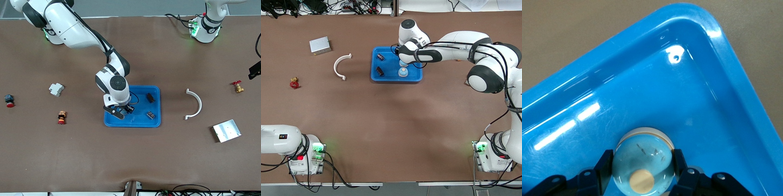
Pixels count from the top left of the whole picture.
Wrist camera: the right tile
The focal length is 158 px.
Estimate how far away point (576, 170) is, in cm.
17.1
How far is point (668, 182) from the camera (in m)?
0.133
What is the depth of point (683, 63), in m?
0.159
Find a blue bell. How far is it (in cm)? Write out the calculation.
Location: (640, 162)
Edge pixels: (612, 161), (673, 161)
Size in the image = 673 - 612 = 61 px
True size ≈ 5.3 cm
Depth = focal length * true size / size in the image = 158 * 5.3 / 61 = 13.7 cm
